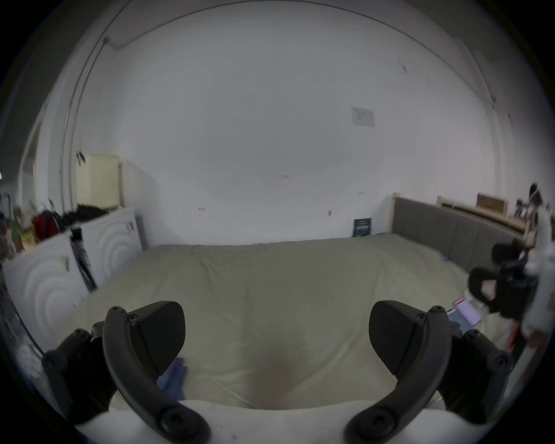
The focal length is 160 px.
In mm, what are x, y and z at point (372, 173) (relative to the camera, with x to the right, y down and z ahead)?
(803, -420, 1200)

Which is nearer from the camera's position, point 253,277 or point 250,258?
point 253,277

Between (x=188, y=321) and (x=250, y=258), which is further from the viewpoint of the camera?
(x=250, y=258)

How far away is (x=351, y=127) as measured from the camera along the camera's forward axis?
3.603 ft

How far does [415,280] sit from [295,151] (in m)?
1.114

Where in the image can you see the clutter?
[45, 223]

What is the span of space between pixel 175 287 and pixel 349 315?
697 millimetres

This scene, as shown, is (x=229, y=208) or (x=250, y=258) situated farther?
(x=229, y=208)

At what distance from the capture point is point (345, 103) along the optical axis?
1.042 metres

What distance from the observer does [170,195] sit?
1095mm

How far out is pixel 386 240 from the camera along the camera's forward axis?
1.136 m

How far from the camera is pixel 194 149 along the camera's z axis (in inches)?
40.82

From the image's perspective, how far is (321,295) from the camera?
1.978 feet

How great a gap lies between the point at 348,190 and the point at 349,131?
486 millimetres

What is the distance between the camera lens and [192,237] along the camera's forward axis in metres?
1.185

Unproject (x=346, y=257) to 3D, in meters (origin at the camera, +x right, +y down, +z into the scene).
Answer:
(0.420, 0.214, 0.935)

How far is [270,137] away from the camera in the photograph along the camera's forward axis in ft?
3.524

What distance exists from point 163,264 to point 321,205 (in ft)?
3.728
